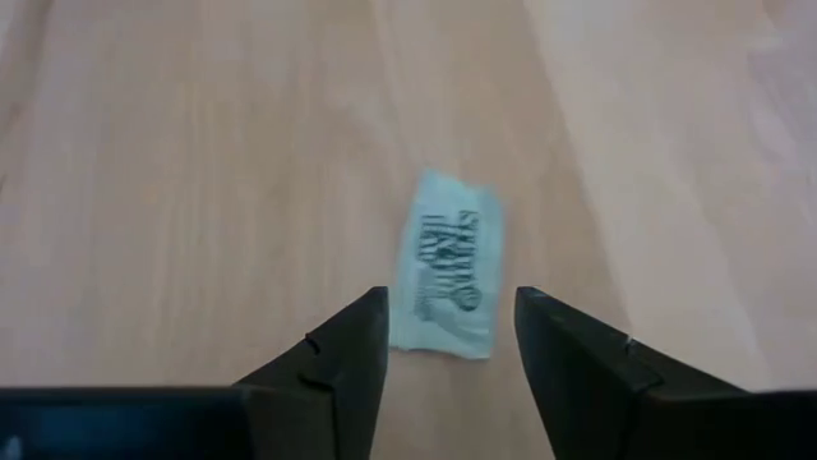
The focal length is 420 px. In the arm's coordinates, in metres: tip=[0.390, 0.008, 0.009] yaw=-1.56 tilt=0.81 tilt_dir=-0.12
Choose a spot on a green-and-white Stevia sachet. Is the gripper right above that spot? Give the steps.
Green-and-white Stevia sachet: at (443, 277)
Going straight down, the gripper lands at: (439, 317)
Offset right in the image: about 0.002 m
Offset up in the image: about 0.012 m
Image right, in the arm's axes = (cos(yaw), sin(yaw)) = (cos(-1.56), sin(-1.56)) = (0.011, -1.000)
Image up, in the arm's axes = (-sin(yaw), cos(yaw)) = (1.000, 0.011)
Move = offset right * image right + offset up * image up = 0.002 * (0.011, -1.000) + 0.012 * (1.000, 0.011) = (0.012, -0.002) m
Goal = tip + move = (0.390, 0.008) + (0.012, -0.002) = (0.402, 0.006) m
Distance to move = sqrt(0.012^2 + (-0.002)^2) = 0.012 m
Lined up (within 0.02 m)? 0.012 < 0.02, so yes
